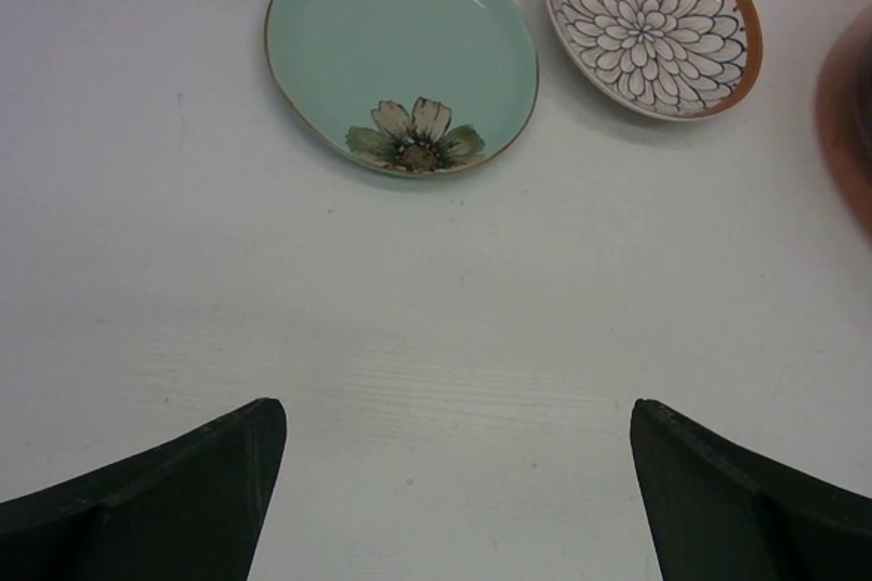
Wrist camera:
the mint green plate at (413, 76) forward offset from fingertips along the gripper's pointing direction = 13.3 inches
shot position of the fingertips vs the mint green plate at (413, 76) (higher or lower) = lower
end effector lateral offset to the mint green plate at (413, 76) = 1.6 inches left
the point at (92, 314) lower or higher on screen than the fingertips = higher
